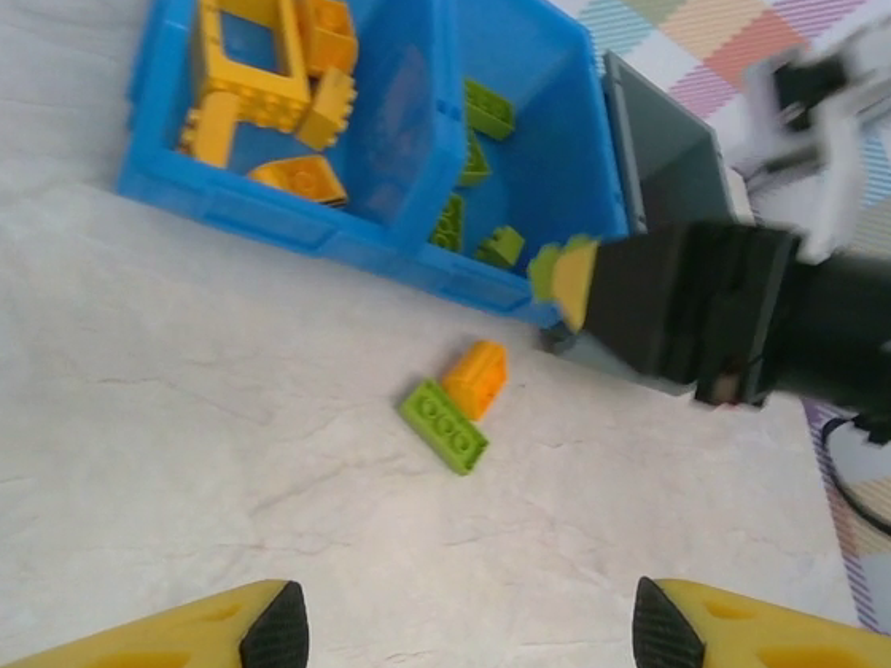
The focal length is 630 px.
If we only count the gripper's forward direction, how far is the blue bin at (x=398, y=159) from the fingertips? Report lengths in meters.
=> 0.328 metres
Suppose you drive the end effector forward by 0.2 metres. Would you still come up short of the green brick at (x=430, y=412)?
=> Yes
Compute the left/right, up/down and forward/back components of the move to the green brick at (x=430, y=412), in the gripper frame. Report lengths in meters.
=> Left by 0.023 metres, then down by 0.131 metres, then forward by 0.293 metres
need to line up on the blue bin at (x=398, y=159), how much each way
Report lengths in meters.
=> Left by 0.040 metres, then up by 0.024 metres
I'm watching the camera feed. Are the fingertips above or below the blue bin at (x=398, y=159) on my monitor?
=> Below
